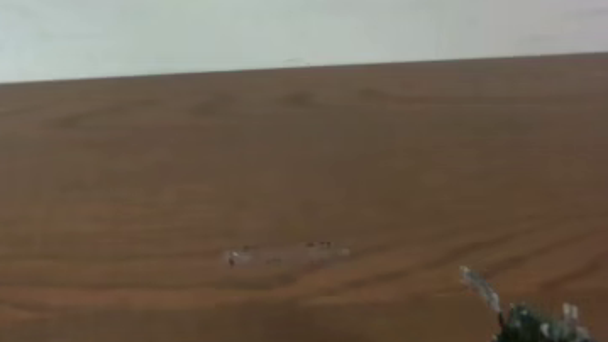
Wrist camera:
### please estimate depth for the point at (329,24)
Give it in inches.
23.6 in.

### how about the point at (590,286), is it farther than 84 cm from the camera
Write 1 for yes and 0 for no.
0

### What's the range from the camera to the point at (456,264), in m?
0.364 m.

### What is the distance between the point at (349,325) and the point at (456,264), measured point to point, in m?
0.089 m.

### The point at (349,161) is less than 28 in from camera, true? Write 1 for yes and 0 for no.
1

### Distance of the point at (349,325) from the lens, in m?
0.315 m.

